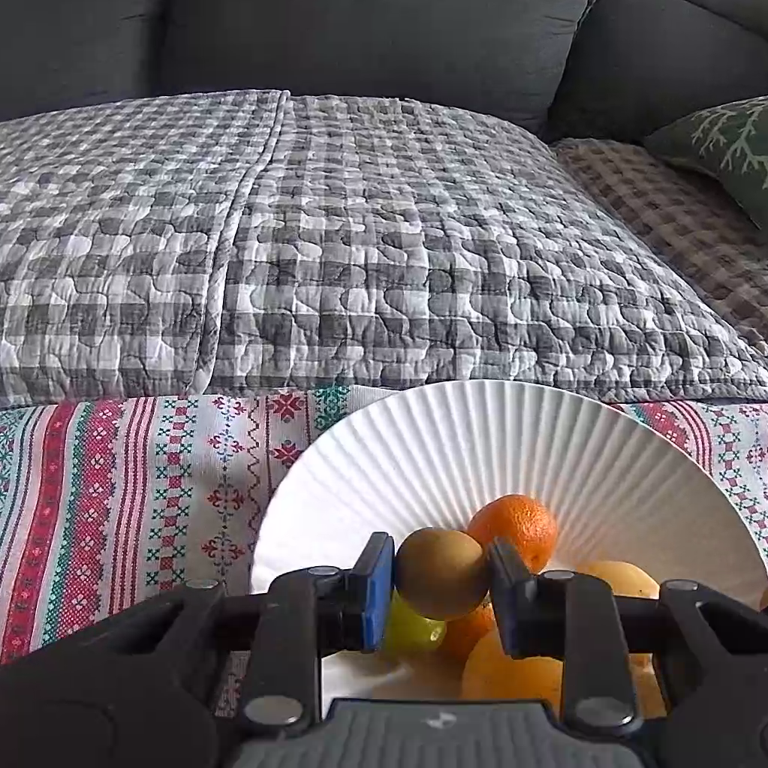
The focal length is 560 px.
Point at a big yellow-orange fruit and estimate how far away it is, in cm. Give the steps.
Pixel: (521, 520)
Opposite edges: (482, 509), (555, 546)
Apparent size = √((555 − 482)² + (546 − 509)²) = 82 px
Physical size ≈ 3.3 cm
Distance = focal length × physical size / apparent size = 560 × 3.3 / 82 = 22.5 cm
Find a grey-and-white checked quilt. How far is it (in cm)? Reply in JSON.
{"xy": [237, 242], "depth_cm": 29.9}
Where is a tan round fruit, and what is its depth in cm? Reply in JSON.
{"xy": [441, 570], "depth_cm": 13.3}
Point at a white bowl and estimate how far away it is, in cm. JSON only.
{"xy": [425, 456], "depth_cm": 24.8}
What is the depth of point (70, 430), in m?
0.238
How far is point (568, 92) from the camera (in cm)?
68.2
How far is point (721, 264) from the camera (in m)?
0.445
